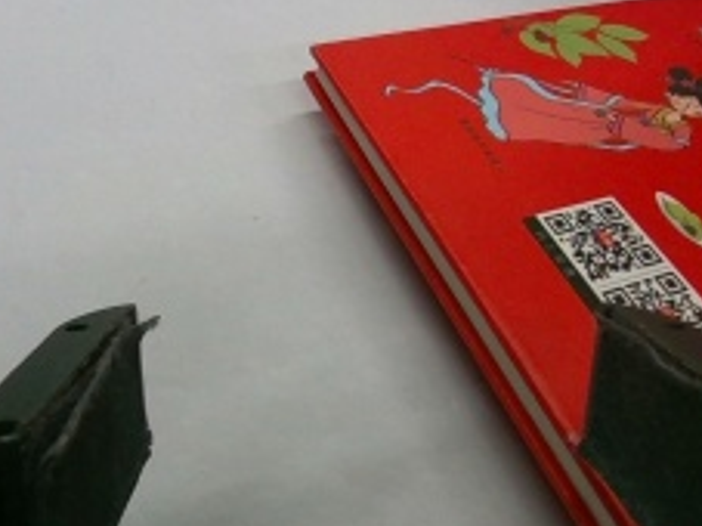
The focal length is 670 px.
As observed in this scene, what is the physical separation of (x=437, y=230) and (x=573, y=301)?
1.32 inches

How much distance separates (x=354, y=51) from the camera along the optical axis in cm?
19.1

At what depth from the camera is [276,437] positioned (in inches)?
5.45

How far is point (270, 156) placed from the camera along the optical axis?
0.625 feet

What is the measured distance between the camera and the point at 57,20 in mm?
212

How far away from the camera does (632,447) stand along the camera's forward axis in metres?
0.08

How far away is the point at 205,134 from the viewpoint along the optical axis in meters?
0.19

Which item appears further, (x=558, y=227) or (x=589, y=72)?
(x=589, y=72)

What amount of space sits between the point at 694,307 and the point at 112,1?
19.7 centimetres

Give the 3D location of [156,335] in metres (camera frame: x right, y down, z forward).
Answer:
(-0.044, 0.016, 0.149)

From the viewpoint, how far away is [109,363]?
8.0cm

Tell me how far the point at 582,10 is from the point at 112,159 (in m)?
0.15

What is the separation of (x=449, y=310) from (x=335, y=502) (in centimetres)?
4.9

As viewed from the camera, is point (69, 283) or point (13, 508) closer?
point (13, 508)

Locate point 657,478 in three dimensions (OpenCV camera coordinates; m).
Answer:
(0.036, 0.025, 0.079)

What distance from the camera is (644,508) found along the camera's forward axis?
8.1 cm

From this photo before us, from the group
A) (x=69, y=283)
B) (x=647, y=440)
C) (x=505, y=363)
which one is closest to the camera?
(x=647, y=440)

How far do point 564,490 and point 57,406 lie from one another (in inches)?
3.22

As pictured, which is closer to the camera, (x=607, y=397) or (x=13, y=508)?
(x=13, y=508)

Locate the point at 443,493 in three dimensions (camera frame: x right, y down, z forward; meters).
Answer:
(0.019, 0.048, 0.138)

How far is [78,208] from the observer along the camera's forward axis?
16.7 centimetres

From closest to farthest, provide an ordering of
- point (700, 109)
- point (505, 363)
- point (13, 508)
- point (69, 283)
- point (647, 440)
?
1. point (13, 508)
2. point (647, 440)
3. point (505, 363)
4. point (69, 283)
5. point (700, 109)

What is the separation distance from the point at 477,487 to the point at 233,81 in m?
0.14
